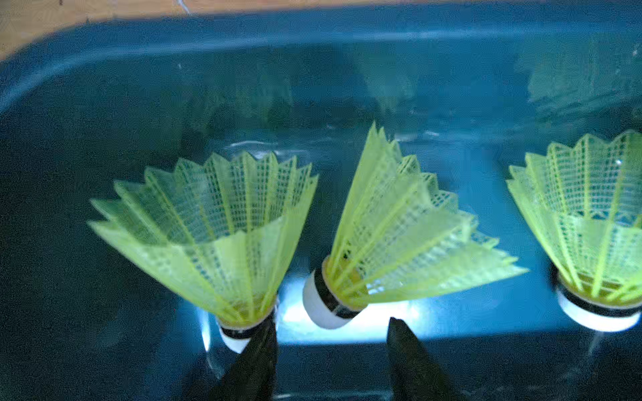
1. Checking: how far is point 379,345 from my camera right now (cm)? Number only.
12.0
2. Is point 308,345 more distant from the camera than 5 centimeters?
yes
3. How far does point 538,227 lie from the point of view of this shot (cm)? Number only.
10.5
